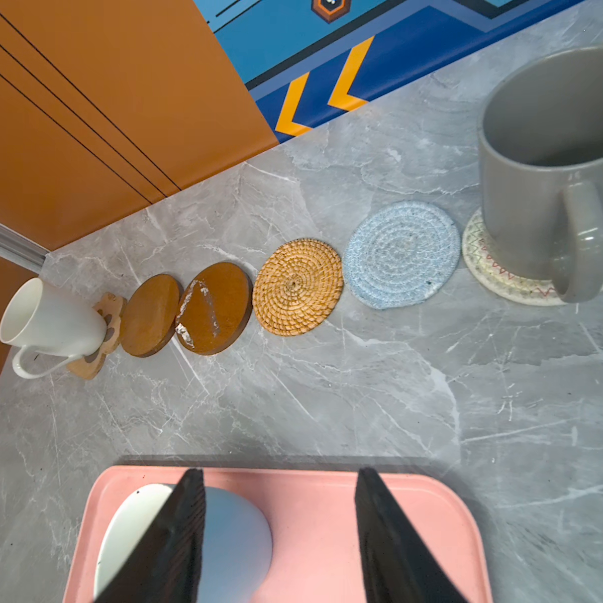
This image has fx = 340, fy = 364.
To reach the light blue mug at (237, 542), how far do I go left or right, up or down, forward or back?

The light blue mug at (237, 542) is 1.1 in left, 6.0 in down and 2.7 in forward.

